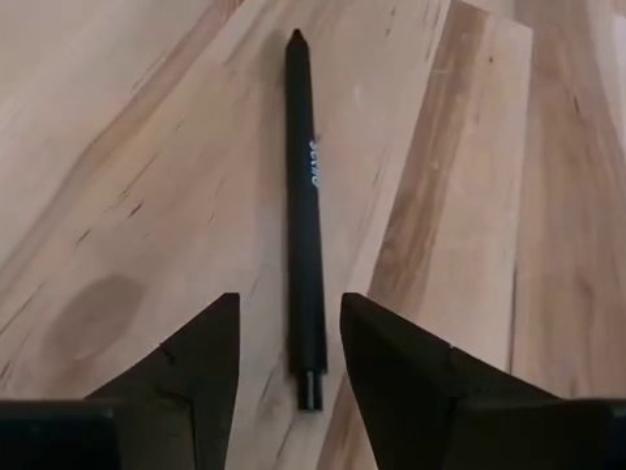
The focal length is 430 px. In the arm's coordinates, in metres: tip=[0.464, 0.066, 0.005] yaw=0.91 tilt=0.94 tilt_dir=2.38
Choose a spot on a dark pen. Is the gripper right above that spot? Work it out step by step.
Dark pen: pixel (308, 341)
Going straight down, the gripper lands at: (291, 317)
Gap right in the image ≈ 0.005 m
Gap up in the image ≈ -0.006 m
Image right, in the arm's axes = (cos(yaw), sin(yaw)) = (cos(0.91), sin(0.91)) = (0.614, 0.790)
Image up, in the arm's axes = (-sin(yaw), cos(yaw)) = (-0.790, 0.614)
Move = gap right · image right + gap up · image up = 0.005 · (0.614, 0.790) + (-0.006) · (-0.790, 0.614) = (0.008, 0.000) m
Goal = tip + move = (0.464, 0.066) + (0.008, 0.000) = (0.472, 0.066) m
Length of the move = √(0.008² + 0.000²) = 0.008 m
Lined up (within 0.02 m)? 0.008 < 0.02, so yes
